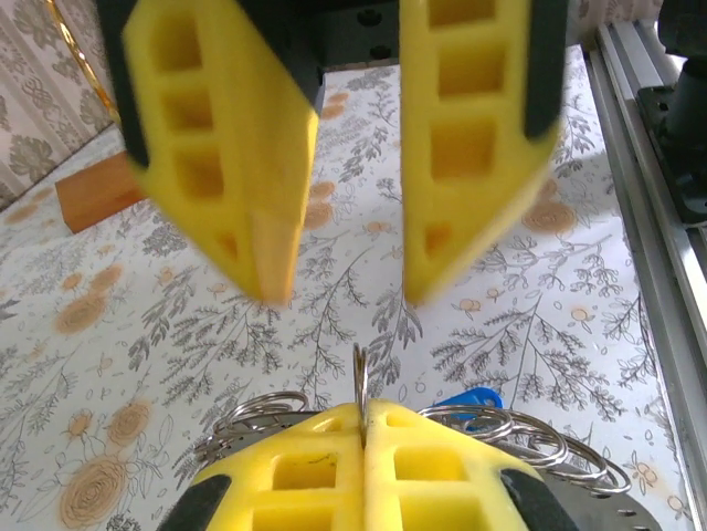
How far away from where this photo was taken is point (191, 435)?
266 mm

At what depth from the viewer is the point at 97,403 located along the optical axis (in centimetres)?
29.9

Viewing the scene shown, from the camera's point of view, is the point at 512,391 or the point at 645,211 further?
the point at 645,211

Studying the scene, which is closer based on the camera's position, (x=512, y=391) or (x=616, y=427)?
(x=616, y=427)

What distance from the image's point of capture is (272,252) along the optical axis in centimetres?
9.2

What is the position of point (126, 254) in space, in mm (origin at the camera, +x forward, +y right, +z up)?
(422, -228, 11)

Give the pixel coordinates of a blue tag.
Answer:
(468,398)

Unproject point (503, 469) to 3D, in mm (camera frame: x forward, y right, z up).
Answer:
(63, 22, -30)

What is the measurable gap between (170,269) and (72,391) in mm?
125

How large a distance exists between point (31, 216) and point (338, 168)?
394mm

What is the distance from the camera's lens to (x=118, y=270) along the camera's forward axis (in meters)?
0.406

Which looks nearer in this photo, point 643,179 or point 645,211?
point 645,211

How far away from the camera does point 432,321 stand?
0.289 meters

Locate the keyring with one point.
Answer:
[361,378]

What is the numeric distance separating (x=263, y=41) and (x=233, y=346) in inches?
9.91

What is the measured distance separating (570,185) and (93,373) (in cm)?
40.6

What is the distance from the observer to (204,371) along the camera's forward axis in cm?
29.9

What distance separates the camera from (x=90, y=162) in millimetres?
612

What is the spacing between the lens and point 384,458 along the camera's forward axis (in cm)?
6.8
